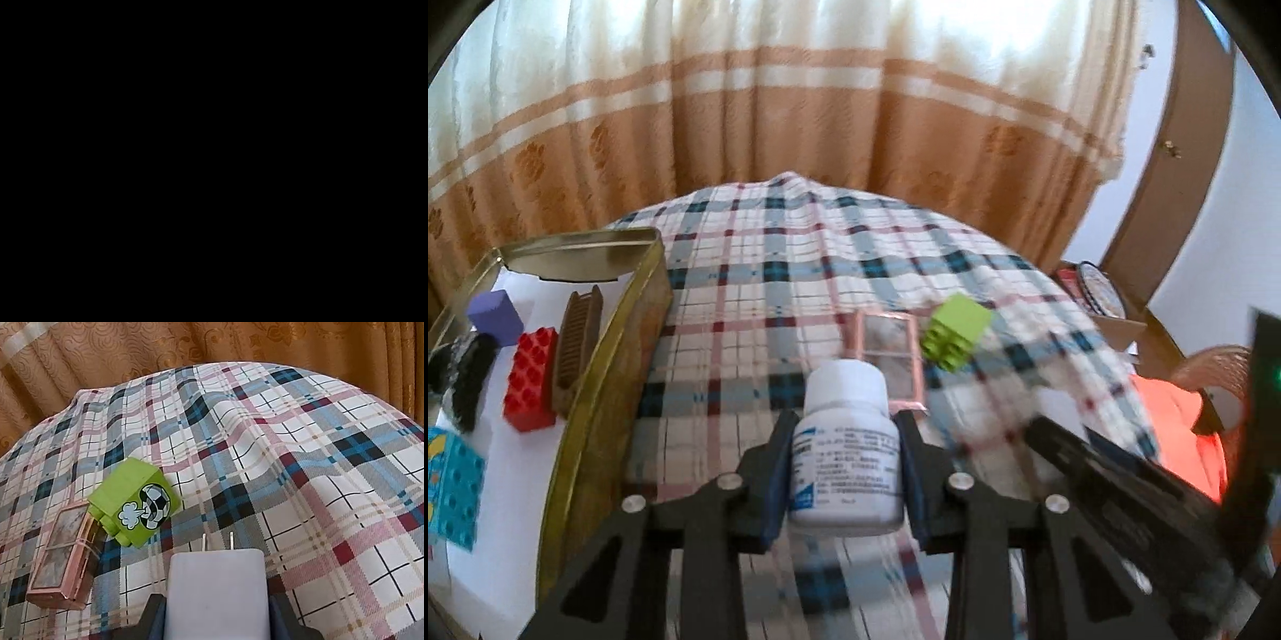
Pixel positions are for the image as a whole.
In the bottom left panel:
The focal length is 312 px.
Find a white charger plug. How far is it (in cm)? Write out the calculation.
Location: (216, 619)
Opposite edges: (166, 610), (269, 613)
Size in pixels = √((269 - 166)² + (613 - 610)²) = 103 px
Actual size ≈ 3.6 cm
Distance = focal length · actual size / size in pixels = 312 · 3.6 / 103 = 10.9 cm
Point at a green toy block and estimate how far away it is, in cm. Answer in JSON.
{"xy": [137, 509], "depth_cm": 16.5}
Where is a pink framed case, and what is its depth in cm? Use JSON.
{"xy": [65, 560], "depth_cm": 16.6}
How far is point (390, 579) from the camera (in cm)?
10.8
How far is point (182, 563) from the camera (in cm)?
12.2
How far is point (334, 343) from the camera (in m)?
0.566
